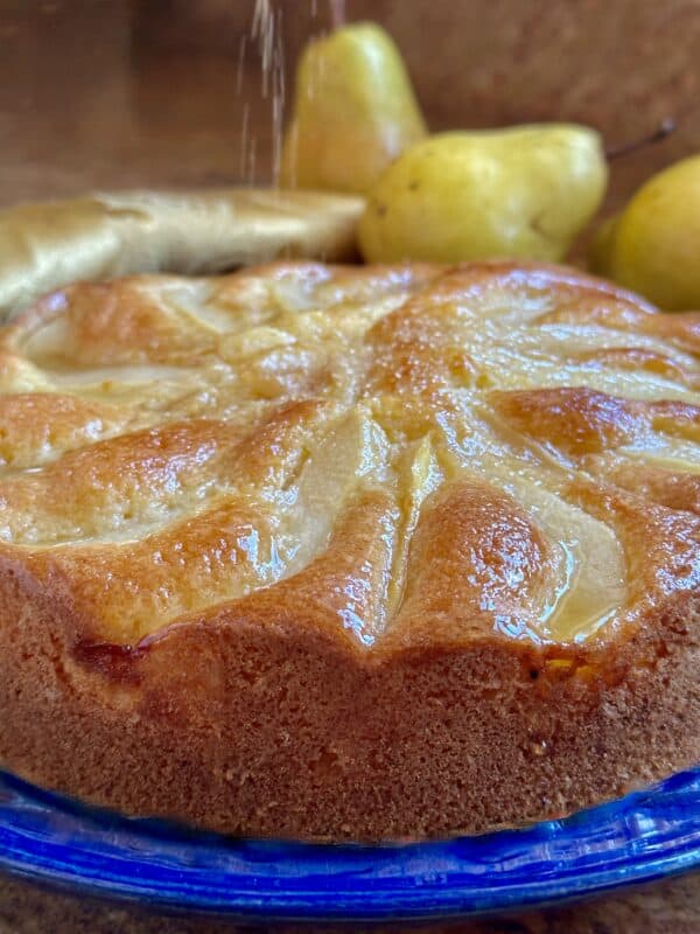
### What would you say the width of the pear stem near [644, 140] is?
4 mm.

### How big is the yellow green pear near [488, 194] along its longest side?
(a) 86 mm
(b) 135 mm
a

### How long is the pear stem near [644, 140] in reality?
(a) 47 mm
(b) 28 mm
b

